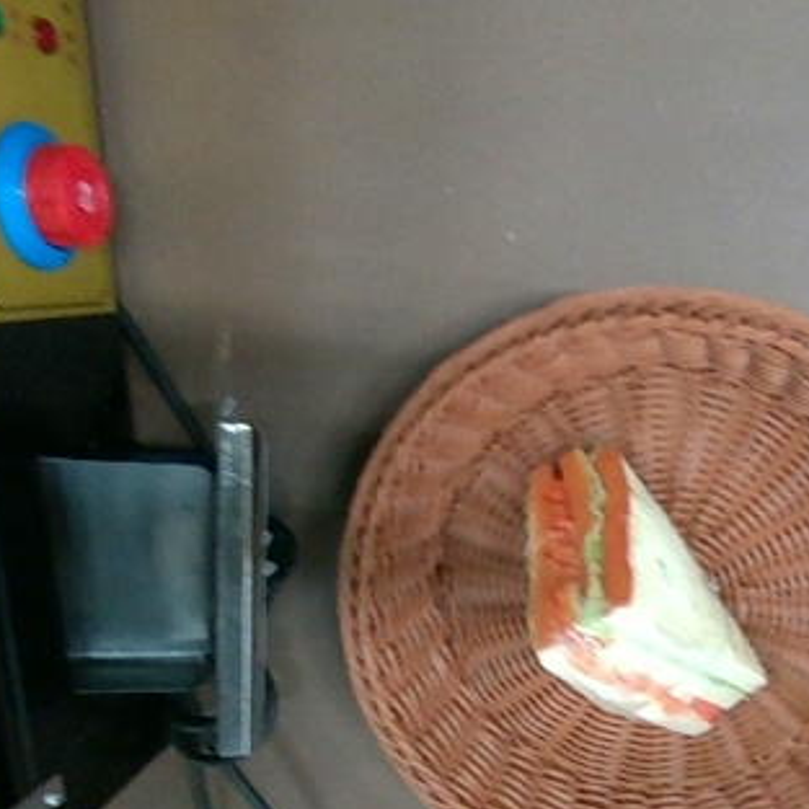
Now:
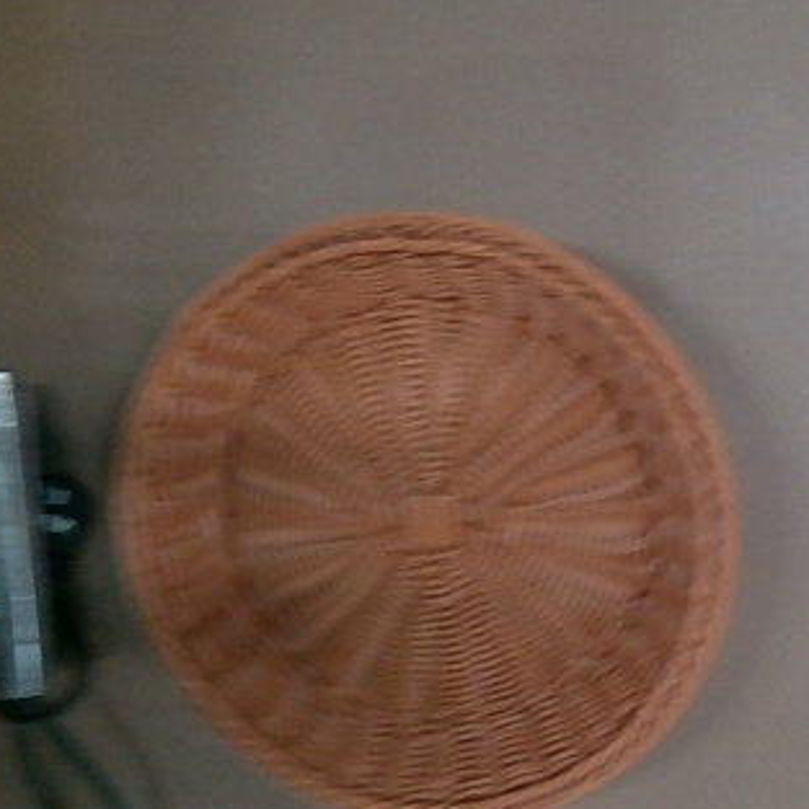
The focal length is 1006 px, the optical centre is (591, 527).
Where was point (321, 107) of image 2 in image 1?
[582, 158]
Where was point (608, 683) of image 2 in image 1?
out of view
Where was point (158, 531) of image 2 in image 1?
[378, 587]
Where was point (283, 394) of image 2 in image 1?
[512, 452]
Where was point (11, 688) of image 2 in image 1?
[229, 745]
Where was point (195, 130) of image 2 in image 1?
[444, 170]
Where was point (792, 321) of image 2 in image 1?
out of view
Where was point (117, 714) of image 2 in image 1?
[296, 754]
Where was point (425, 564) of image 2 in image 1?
hidden
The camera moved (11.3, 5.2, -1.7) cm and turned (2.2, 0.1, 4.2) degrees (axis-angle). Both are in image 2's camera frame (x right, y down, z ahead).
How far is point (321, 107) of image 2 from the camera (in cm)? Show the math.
In image 1: (582, 158)
Lens distortion: small
With the camera's turn undone = (582, 158) rotated by (-2.2, -0.1, -4.2) degrees = (555, 203)
Disparity in x = 555 - 321 = 234 px
Pixels from centre = 555 - 591 = -36 px
Depth = (focal length × move right - pixels from centre × move ahead) / disparity = (1006 × 11.3 - (-36) × (-1.7)) / 234 = (11367.8 - 61.2) / 234 = 11306.6 / 234 = 48.3 cm
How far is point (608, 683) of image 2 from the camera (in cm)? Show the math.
In image 1: out of view, so can't triangulate
Estimated depth ≈ 50.3 cm
